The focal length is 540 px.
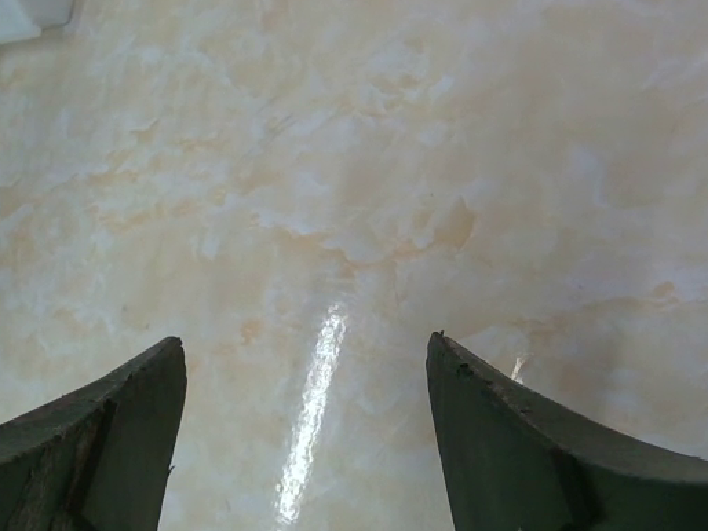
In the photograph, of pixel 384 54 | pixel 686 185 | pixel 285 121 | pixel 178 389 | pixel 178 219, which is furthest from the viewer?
pixel 178 219

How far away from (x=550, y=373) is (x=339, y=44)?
0.613ft

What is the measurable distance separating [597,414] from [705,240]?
6.9 cm

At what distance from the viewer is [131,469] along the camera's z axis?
0.099 metres

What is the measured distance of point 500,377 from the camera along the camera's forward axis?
114 millimetres

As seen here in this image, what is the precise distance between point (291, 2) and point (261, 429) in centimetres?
22.8

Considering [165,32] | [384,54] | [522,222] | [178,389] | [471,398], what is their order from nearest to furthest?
[471,398], [178,389], [522,222], [384,54], [165,32]

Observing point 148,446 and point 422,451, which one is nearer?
point 148,446

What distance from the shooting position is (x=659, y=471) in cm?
6.5

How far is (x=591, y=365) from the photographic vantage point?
7.66 inches

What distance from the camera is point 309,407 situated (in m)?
0.243

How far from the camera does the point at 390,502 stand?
0.713ft

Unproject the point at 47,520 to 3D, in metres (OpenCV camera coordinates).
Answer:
(-0.040, 0.034, 0.067)

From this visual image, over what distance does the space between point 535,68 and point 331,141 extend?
0.316ft

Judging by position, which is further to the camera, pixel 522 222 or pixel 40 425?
pixel 522 222

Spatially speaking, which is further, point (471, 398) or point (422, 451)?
point (422, 451)

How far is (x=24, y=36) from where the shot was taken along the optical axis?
38.4 centimetres

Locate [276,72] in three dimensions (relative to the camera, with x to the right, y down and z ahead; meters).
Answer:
(-0.042, -0.105, 0.292)

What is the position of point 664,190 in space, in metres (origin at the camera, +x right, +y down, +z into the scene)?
(0.109, -0.026, 0.195)

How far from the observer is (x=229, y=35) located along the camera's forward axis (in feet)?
1.032

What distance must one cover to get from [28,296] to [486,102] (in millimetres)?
323

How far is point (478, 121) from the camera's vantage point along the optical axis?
23.2 cm

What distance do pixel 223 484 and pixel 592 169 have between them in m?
0.214
